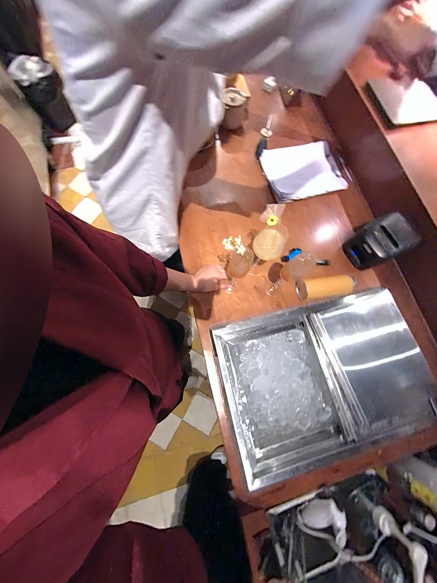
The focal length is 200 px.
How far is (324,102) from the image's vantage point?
849mm

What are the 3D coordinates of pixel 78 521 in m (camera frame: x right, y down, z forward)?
(-0.127, 0.209, 0.178)

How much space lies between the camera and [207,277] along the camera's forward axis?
60.7cm

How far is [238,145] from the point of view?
82.2 cm

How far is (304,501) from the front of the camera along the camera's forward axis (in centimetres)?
53.8

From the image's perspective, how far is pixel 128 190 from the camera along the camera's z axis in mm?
505

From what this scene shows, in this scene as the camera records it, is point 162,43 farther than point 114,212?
No

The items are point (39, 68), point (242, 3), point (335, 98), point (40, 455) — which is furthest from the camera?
point (39, 68)

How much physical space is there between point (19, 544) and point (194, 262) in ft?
2.00

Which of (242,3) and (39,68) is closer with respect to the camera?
(242,3)

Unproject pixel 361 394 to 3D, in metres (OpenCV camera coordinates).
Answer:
(0.441, 0.318, 0.605)

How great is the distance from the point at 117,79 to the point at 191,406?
148.3cm

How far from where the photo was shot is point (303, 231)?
2.465 feet

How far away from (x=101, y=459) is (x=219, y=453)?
135.3 cm

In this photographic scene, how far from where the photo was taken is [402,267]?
0.70 metres

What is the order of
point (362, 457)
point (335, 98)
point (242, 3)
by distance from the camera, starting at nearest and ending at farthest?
point (242, 3), point (362, 457), point (335, 98)

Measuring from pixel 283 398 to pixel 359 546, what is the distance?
16.48 inches

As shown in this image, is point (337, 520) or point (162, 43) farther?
point (337, 520)

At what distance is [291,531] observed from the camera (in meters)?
0.54

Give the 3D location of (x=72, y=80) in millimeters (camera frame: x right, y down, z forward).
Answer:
(-227, -327, 305)

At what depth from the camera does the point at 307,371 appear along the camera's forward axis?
2.303 ft

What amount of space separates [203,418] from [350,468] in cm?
91.4

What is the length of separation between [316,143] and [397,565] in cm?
137.1
